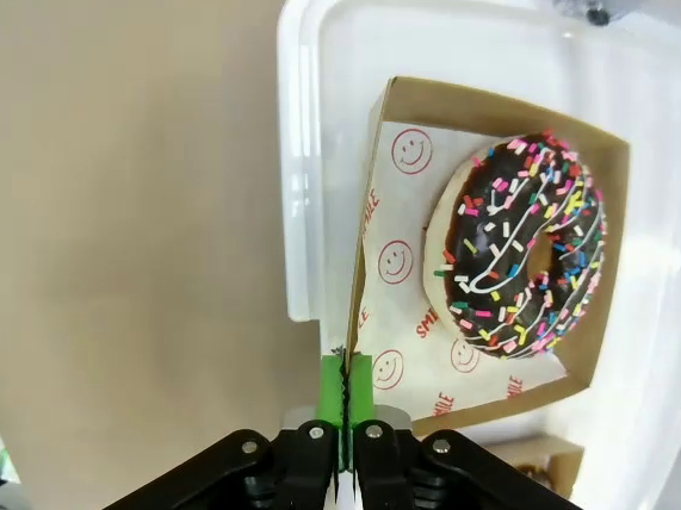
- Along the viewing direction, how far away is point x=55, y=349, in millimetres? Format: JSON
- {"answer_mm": 237}
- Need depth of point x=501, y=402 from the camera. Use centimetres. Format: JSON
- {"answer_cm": 21.8}
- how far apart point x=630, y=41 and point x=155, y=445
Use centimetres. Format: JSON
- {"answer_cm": 40.6}
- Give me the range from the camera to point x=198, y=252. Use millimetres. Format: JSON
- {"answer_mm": 229}
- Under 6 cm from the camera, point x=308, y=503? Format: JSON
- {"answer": false}
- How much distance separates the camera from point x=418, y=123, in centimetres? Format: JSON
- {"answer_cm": 18.7}
